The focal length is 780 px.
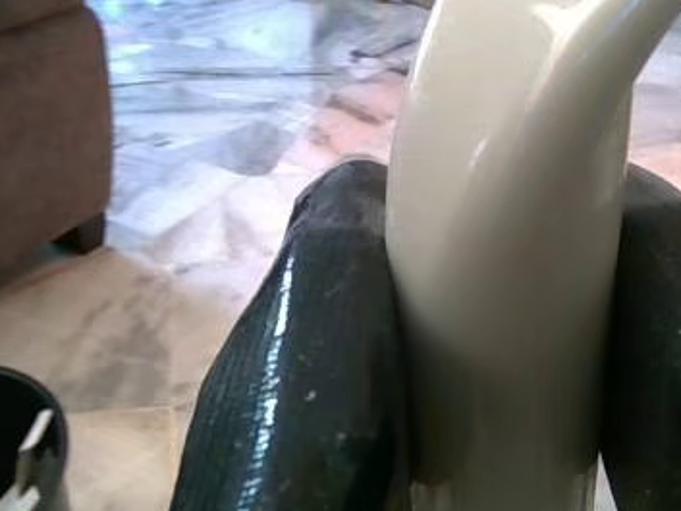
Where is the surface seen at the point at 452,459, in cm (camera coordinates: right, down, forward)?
(1.1, 1.9, 7.5)

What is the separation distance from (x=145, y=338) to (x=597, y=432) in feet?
4.04

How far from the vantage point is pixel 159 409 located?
3.723ft

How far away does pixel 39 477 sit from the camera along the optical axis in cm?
75.3

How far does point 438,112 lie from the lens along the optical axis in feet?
0.21

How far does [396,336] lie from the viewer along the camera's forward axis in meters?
0.07

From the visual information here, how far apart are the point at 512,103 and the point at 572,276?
0.01 meters

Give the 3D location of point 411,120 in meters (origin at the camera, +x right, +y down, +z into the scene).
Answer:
(0.006, -0.012, 0.068)

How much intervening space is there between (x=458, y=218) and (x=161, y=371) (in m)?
1.18

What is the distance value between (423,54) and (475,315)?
0.079 feet

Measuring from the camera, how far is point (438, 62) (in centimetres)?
6.6

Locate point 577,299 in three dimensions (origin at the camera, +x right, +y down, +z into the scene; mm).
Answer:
(20, 4, 65)

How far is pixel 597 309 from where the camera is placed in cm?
6.7

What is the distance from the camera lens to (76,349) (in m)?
1.24

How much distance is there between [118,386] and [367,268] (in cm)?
116.8

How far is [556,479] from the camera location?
78 millimetres

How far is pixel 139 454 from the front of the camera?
1.07 m
